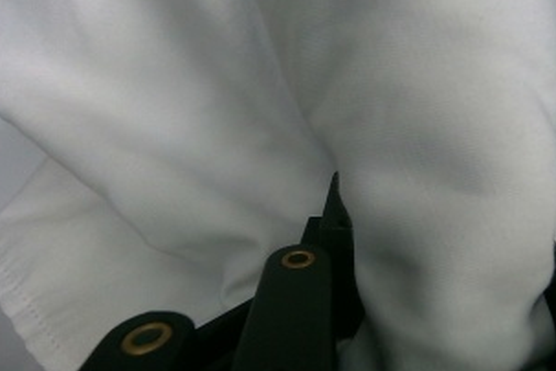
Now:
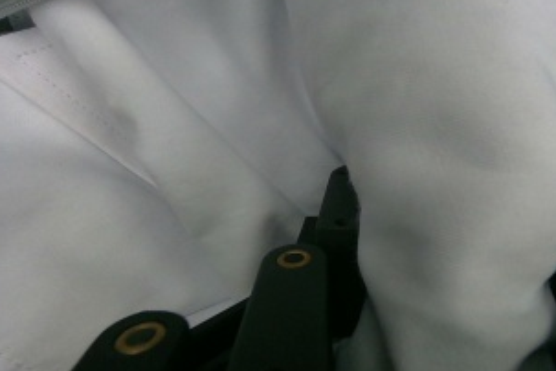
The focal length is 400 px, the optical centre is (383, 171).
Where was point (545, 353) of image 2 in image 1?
on the gripper
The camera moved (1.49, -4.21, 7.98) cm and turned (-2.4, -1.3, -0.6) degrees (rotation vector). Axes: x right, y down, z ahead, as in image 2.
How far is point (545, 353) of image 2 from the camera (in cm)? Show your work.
In image 1: it moves with the camera, so can't triangulate
Estimated depth ≈ 6.8 cm
